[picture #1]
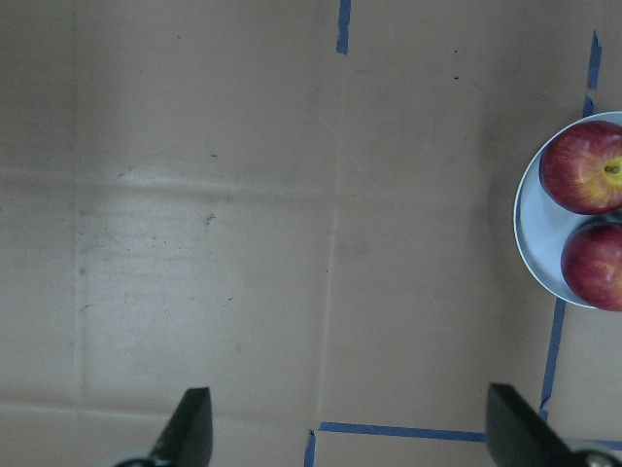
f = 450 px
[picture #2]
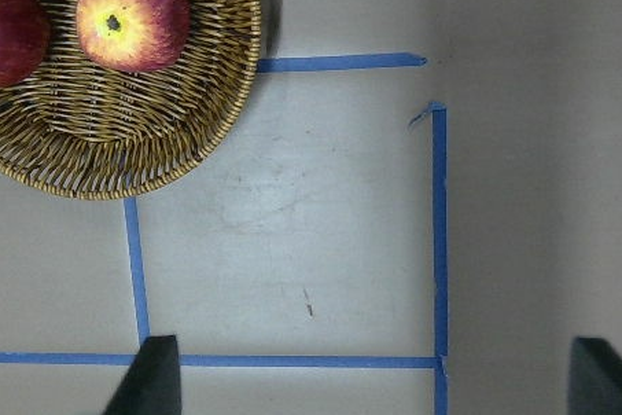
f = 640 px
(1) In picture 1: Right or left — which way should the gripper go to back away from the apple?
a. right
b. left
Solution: b
